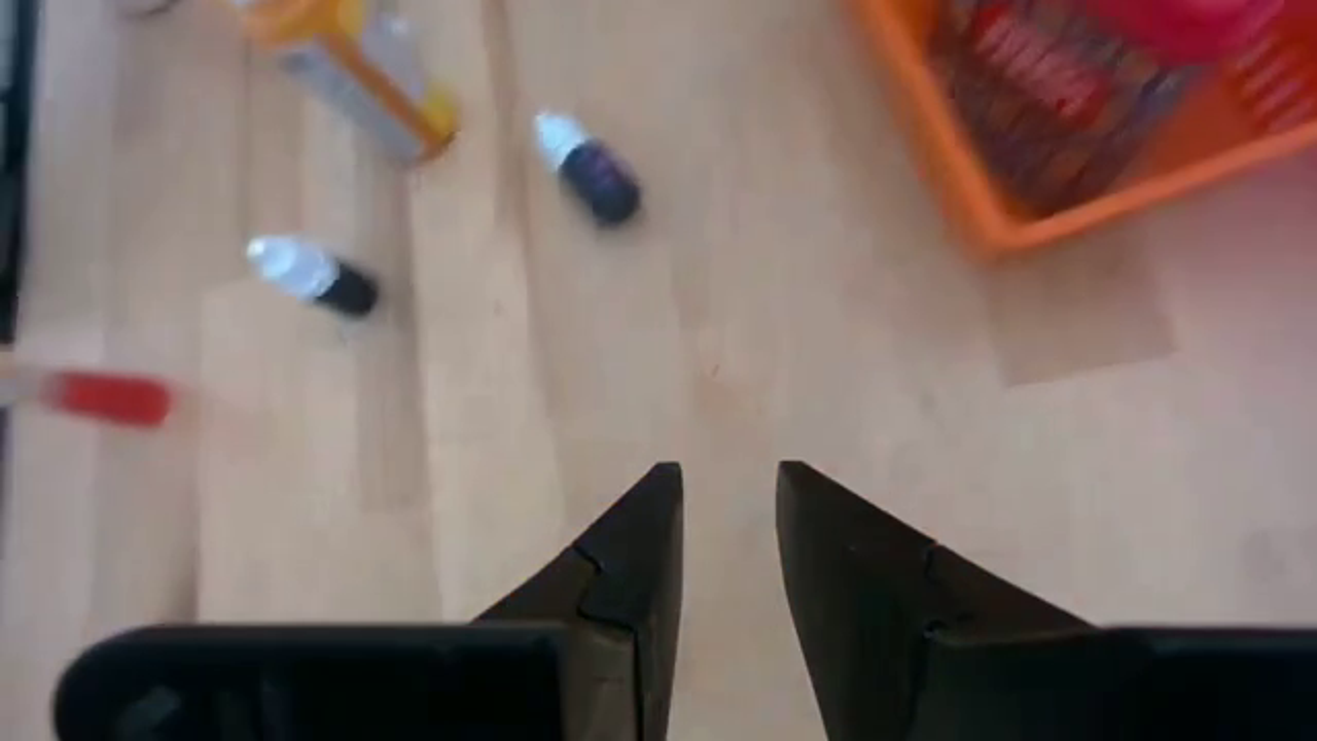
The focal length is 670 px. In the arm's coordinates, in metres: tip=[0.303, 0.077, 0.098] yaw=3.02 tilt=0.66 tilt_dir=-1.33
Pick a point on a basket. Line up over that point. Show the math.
Basket: at (1223, 134)
Spot straight below the gripper: (783, 512)
Offset right in the image ~ 0.133 m
Offset up in the image ~ 0.108 m
Image right, in the arm's axes = (cos(yaw), sin(yaw)) = (cos(3.02), sin(3.02)) = (-0.993, 0.121)
Image up, in the arm's axes = (-sin(yaw), cos(yaw)) = (-0.121, -0.993)
Move = offset right * image right + offset up * image up = 0.133 * (-0.993, 0.121) + 0.108 * (-0.121, -0.993) = (-0.145, -0.091) m
Goal = tip + move = (0.303, 0.077) + (-0.145, -0.091) = (0.158, -0.014) m
Length of the move = sqrt((-0.145)**2 + (-0.091)**2) = 0.171 m
Lined up before the move (within 0.02 m)? 0.171 >= 0.02, so no
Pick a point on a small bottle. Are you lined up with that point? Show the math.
Small bottle: at (579, 157)
Spot straight below the gripper: (783, 512)
Offset right in the image ~ -0.060 m
Offset up in the image ~ 0.115 m
Image right, in the arm's axes = (cos(yaw), sin(yaw)) = (cos(3.02), sin(3.02)) = (-0.993, 0.121)
Image up, in the arm's axes = (-sin(yaw), cos(yaw)) = (-0.121, -0.993)
Move = offset right * image right + offset up * image up = -0.060 * (-0.993, 0.121) + 0.115 * (-0.121, -0.993) = (0.046, -0.121) m
Goal = tip + move = (0.303, 0.077) + (0.046, -0.121) = (0.349, -0.044) m
Length of the move = sqrt(0.046**2 + (-0.121)**2) = 0.129 m
Lined up (within 0.02 m)? 0.129 >= 0.02, so no
